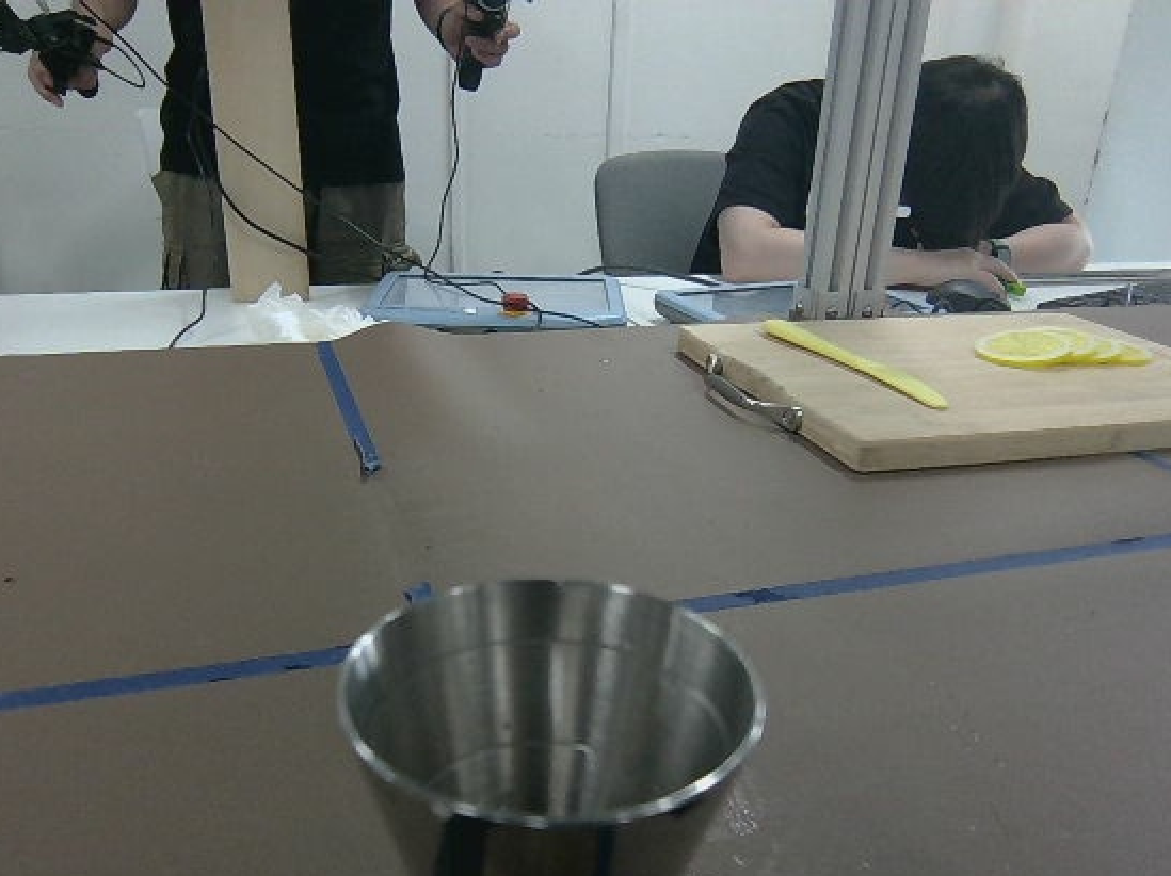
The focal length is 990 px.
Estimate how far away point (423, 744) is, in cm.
13.1
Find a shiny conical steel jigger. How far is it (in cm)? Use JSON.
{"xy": [553, 734], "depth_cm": 13.8}
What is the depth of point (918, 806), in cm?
27.2
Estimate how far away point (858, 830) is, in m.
0.263
